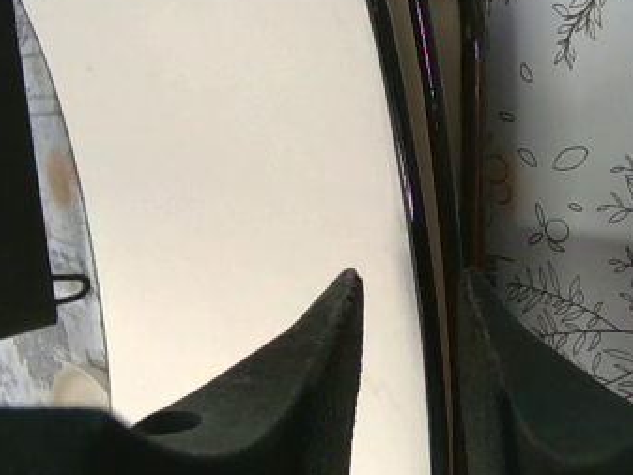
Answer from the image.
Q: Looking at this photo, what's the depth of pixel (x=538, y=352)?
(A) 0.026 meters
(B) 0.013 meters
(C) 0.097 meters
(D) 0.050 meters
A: (C)
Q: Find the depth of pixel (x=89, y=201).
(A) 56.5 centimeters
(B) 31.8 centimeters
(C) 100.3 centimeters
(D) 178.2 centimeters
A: (B)
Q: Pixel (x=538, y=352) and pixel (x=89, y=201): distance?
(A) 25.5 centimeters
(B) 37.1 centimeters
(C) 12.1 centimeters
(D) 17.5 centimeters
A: (A)
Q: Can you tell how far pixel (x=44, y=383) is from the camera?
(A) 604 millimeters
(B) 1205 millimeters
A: (A)
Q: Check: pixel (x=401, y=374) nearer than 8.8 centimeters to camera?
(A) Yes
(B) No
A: (B)
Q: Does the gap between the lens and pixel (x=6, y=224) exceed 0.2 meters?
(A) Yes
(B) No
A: (A)
